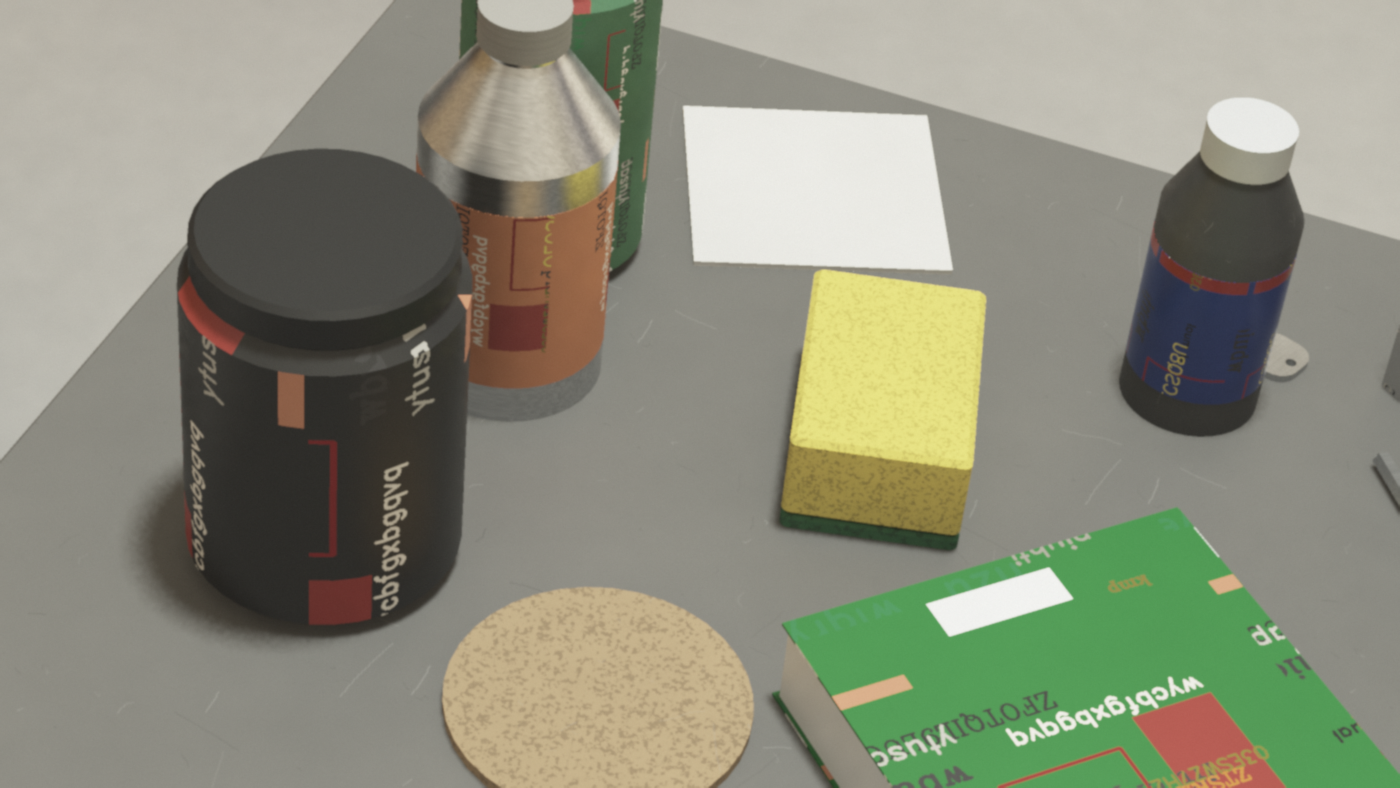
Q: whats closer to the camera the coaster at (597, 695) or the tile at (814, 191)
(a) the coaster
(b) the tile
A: (a)
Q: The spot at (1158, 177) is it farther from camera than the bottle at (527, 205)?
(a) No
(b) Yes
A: (b)
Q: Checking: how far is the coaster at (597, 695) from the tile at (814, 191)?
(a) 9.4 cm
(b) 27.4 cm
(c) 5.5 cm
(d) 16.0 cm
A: (b)
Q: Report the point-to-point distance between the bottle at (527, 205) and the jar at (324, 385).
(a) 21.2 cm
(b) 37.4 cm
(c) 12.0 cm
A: (c)
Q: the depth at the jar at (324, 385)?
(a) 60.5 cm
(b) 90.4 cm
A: (b)
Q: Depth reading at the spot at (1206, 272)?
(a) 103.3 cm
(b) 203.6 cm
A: (a)
